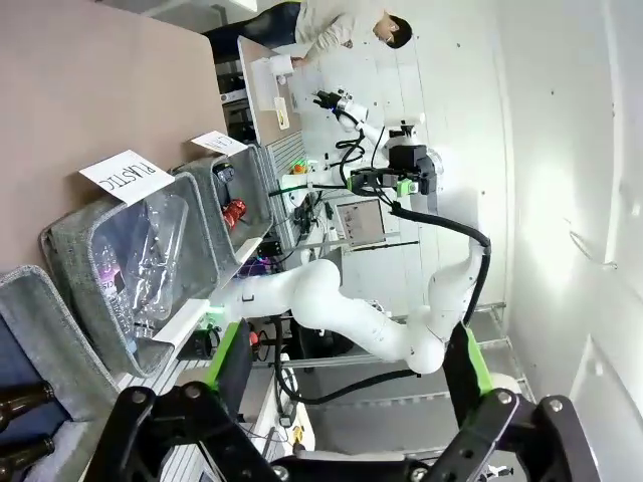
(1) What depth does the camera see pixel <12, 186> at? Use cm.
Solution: 31.1
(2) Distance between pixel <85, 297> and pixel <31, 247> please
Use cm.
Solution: 9.4
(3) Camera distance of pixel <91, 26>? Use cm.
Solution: 40.9
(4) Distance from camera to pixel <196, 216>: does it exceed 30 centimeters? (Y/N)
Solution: Y.
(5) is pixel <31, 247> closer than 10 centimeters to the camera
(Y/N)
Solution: N.
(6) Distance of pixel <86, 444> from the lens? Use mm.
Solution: 304
